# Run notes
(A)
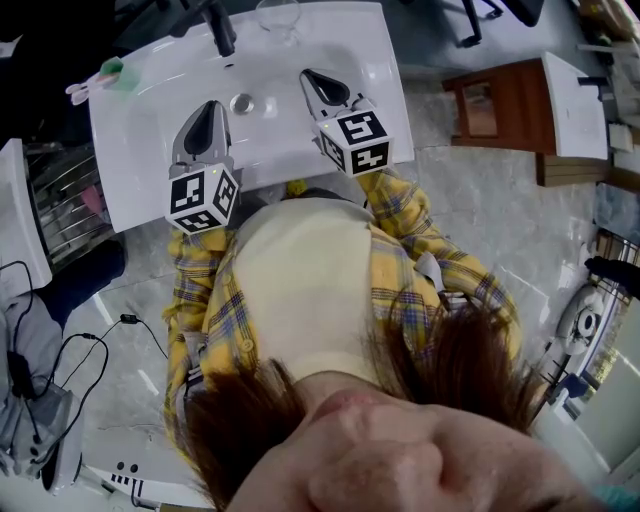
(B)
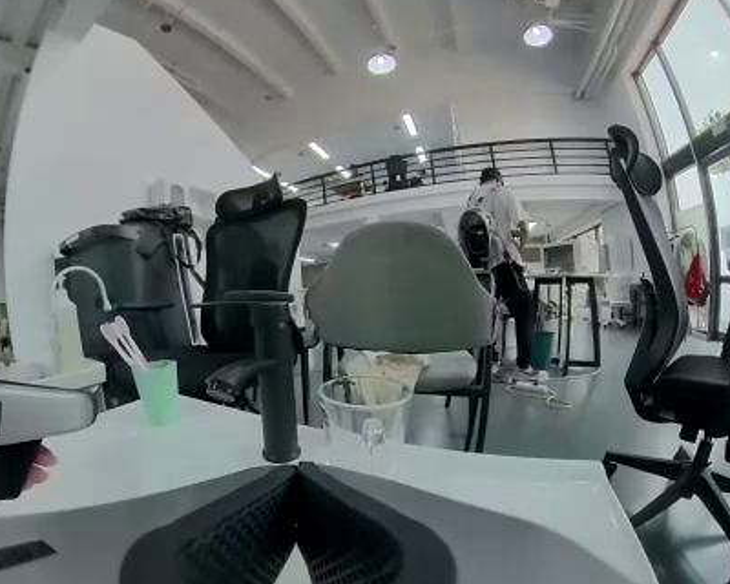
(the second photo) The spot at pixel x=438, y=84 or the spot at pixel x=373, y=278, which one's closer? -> spot at pixel x=373, y=278
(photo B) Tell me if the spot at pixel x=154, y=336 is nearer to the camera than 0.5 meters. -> no
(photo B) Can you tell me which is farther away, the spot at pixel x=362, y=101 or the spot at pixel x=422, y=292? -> spot at pixel x=362, y=101
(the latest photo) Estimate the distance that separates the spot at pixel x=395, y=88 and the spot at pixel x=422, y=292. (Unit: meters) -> 6.149
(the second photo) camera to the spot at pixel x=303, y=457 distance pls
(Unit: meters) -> 0.273
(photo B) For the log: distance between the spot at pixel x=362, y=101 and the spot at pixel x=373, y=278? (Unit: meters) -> 6.093
